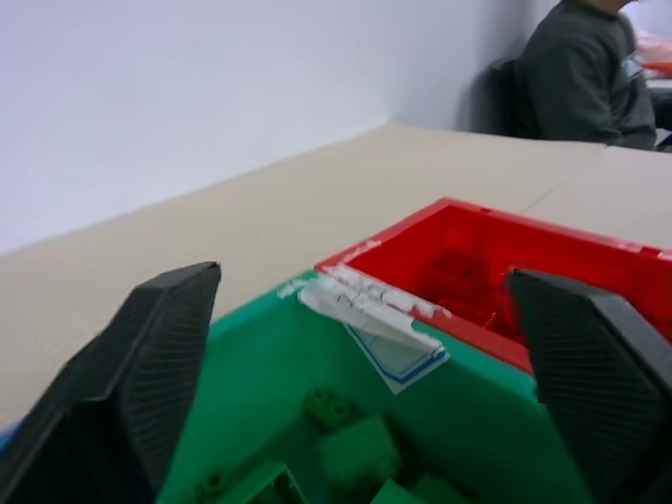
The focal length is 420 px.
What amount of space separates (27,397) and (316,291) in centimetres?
21.4

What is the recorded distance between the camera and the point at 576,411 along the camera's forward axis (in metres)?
0.074

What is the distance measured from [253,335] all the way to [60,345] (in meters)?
0.213

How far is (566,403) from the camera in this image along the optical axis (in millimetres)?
77

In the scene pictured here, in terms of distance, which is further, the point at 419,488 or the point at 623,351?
the point at 419,488

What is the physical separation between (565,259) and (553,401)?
0.190 metres

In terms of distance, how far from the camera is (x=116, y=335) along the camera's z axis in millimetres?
65

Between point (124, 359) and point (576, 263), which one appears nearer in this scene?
point (124, 359)

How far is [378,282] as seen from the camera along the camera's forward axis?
0.212 m

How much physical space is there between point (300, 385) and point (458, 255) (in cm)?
14.5

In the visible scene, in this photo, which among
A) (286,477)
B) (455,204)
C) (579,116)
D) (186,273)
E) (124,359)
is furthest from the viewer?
(579,116)

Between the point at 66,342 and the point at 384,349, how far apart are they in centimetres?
26.6

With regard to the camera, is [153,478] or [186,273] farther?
[186,273]

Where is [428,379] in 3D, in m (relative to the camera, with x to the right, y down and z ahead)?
(0.040, 0.054, 0.178)

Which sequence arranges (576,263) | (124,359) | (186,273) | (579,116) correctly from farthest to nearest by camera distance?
(579,116)
(576,263)
(186,273)
(124,359)

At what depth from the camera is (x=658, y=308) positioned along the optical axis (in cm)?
21.8

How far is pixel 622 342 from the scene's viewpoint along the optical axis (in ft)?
0.211

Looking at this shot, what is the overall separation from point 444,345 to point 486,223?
135 mm

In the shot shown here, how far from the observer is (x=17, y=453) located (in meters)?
0.053

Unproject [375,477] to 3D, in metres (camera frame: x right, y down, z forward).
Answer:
(0.018, 0.101, 0.186)

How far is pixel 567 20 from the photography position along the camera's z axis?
899mm

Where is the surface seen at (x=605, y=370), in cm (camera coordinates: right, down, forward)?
(4.4, 1.9, 6.6)

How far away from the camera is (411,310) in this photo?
0.192m
